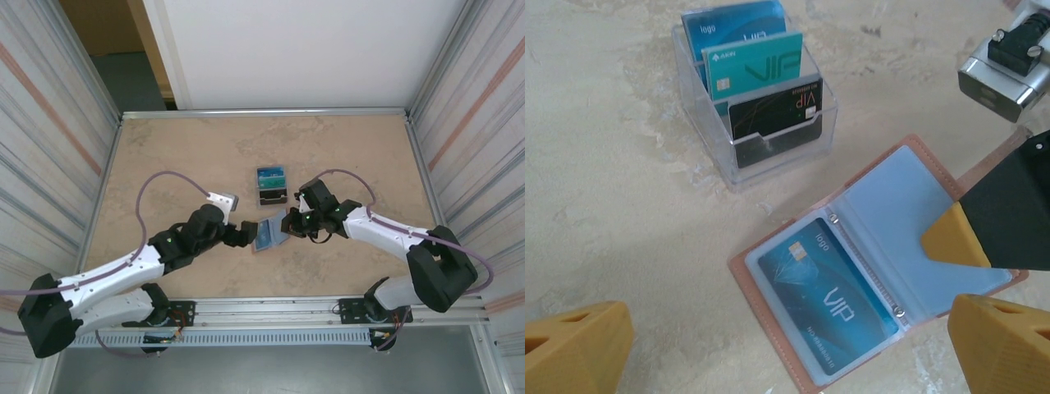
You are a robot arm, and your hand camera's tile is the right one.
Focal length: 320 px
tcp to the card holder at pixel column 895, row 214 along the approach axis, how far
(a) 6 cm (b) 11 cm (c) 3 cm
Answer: b
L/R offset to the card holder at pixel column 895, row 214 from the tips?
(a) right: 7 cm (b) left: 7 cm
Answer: a
